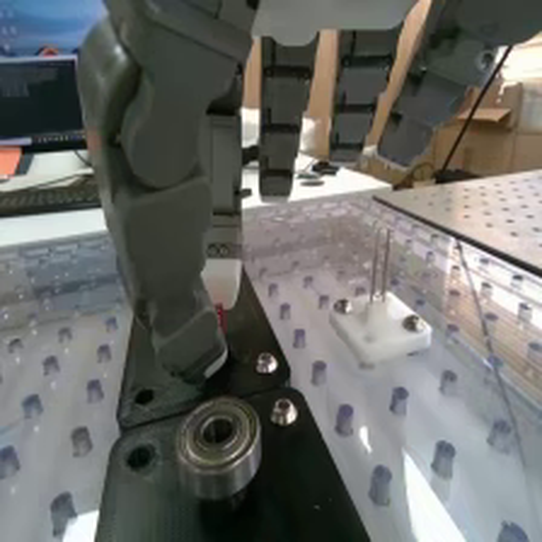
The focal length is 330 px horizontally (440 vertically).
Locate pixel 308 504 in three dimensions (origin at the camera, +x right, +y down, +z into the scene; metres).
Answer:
(0.009, 0.048, 0.090)

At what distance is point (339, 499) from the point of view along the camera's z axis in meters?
0.090

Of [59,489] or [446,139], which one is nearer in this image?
[59,489]

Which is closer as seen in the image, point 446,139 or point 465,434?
point 465,434

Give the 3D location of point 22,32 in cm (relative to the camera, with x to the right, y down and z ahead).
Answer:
(-62.3, -44.3, 81.8)

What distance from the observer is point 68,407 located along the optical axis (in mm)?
139

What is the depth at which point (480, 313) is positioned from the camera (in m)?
0.179

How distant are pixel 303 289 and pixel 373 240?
94mm

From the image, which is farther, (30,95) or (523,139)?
(523,139)

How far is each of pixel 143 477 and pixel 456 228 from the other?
0.940 feet

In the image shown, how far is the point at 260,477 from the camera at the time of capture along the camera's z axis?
9.7cm

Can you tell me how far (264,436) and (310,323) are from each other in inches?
3.11

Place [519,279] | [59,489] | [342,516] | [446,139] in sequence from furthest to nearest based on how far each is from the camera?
[446,139] → [519,279] → [59,489] → [342,516]

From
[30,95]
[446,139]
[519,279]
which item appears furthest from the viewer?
[446,139]

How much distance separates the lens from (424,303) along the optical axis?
0.190 meters

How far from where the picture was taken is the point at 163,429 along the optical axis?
0.373 feet

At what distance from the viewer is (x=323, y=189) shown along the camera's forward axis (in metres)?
0.739

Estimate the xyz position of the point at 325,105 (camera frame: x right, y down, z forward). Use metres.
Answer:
(0.389, -0.948, 2.528)

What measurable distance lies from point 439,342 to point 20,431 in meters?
0.184

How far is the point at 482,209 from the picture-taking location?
1.096ft

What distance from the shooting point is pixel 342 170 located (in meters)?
0.909

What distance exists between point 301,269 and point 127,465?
15.7 cm

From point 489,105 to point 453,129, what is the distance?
0.296m
